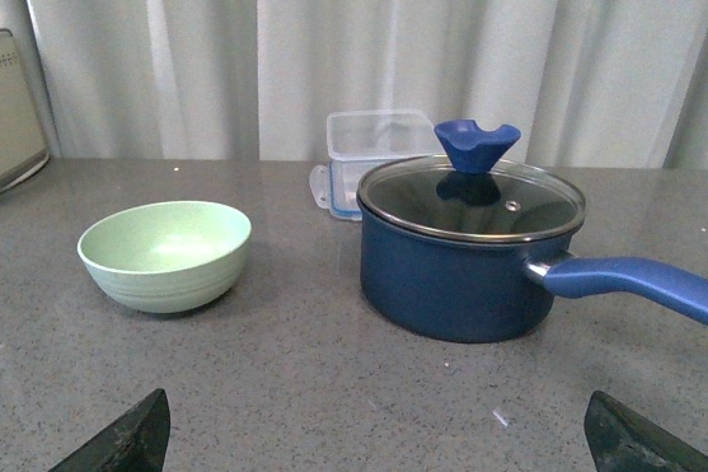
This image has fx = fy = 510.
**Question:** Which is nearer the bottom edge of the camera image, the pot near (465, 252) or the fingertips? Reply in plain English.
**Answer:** The fingertips are closer to the bottom edge than the pot near (465, 252).

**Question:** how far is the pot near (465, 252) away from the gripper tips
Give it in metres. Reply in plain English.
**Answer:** Something like 0.247 m.

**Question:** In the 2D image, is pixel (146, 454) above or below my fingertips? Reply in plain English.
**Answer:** In the 2D image, pixel (146, 454) is below the fingertips.

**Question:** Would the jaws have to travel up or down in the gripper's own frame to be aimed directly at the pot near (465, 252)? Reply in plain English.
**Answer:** The gripper should go down.

